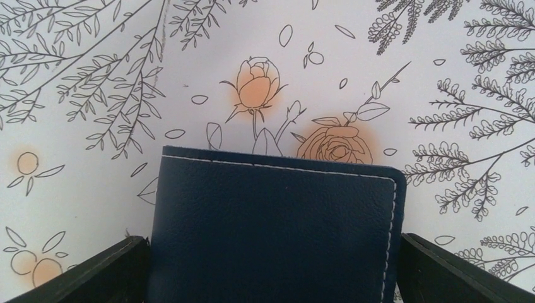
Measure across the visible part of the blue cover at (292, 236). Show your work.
Actual size ≈ 7.6 cm
Endpoints: (154, 224), (399, 247)
Size in pixels = √((399 - 154)² + (247 - 224)²) = 246 px
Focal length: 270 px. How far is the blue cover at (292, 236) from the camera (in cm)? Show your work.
Depth = focal length × actual size / size in pixels = 270 × 7.6 / 246 = 8.3 cm
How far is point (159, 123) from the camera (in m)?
0.100
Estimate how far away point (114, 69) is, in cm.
10.1
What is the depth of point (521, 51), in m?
0.097
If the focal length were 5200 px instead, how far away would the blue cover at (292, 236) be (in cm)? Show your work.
Depth = focal length × actual size / size in pixels = 5200 × 7.6 / 246 = 160.7 cm
